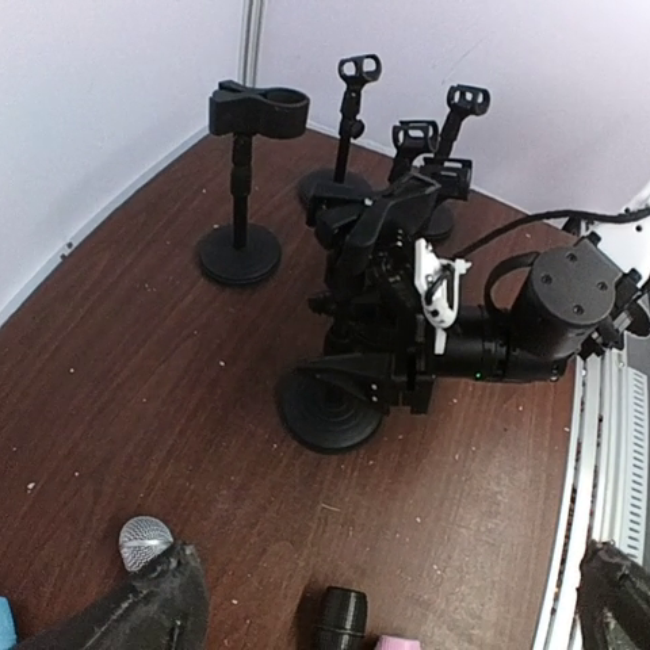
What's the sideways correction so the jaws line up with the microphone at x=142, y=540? left by 20.5 centimetres
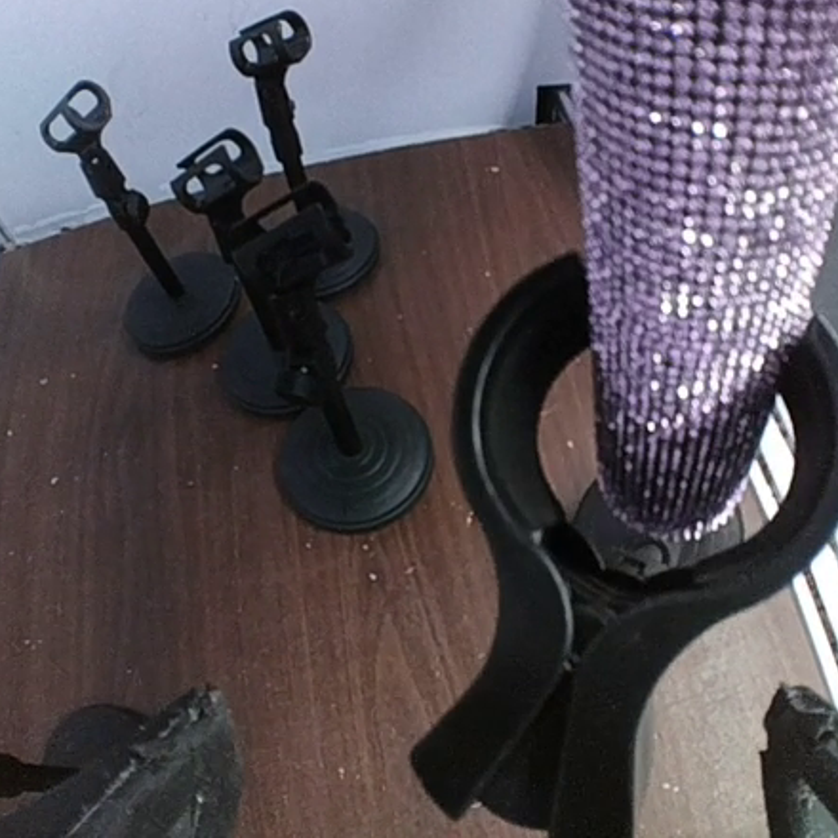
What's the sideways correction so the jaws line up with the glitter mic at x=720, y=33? right by 2.1 centimetres
